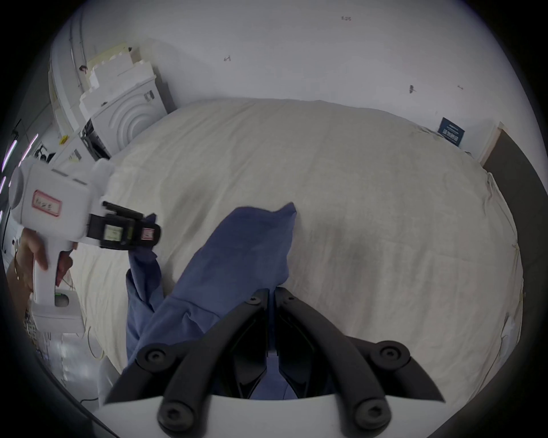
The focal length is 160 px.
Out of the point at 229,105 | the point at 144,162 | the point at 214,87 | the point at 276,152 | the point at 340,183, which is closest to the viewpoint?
the point at 340,183

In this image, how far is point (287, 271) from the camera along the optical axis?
21.5 cm

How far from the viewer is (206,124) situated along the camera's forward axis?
0.54m

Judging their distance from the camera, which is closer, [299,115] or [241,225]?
[241,225]

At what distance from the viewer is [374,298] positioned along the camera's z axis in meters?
0.18

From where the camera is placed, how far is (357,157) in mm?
343

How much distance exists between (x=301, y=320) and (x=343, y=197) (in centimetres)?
25.7

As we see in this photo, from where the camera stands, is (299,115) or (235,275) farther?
(299,115)

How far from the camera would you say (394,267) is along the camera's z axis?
0.659 feet

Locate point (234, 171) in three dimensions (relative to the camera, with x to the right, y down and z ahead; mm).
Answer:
(-88, -107, 344)

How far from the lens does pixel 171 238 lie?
0.870ft

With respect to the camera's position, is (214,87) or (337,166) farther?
(214,87)

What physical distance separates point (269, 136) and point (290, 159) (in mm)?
133

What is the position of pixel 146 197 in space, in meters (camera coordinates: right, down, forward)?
(-0.333, -0.058, 0.338)

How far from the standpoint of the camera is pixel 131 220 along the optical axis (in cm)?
17.2

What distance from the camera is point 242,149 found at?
0.39 meters

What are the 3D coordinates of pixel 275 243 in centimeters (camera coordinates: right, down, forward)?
(0.2, 3.5, 22.8)

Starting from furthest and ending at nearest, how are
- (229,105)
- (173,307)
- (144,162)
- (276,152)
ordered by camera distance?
(229,105)
(144,162)
(276,152)
(173,307)

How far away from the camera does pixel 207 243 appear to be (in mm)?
233

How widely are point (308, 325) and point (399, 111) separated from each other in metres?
0.95

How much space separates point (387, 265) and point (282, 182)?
24.0 centimetres

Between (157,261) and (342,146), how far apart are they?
49.2 cm

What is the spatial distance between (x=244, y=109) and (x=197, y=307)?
742mm
